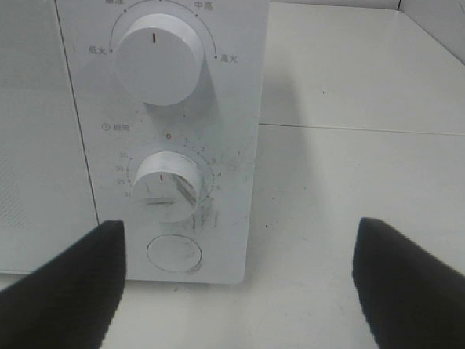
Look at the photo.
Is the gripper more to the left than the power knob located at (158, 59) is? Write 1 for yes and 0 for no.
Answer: 0
